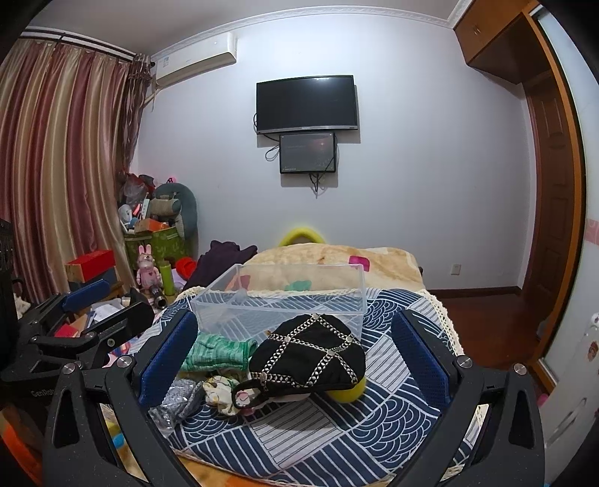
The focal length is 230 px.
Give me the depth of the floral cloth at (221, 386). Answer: 0.22 metres.
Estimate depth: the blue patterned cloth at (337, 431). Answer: 0.18 metres.
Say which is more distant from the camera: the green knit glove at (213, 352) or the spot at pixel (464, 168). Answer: The spot at pixel (464, 168).
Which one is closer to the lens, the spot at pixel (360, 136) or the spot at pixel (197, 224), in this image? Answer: The spot at pixel (360, 136).
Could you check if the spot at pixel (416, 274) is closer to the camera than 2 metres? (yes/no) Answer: Yes.
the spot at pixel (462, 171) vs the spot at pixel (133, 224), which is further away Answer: The spot at pixel (133, 224).
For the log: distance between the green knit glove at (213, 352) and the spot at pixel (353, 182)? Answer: 1.54 metres.
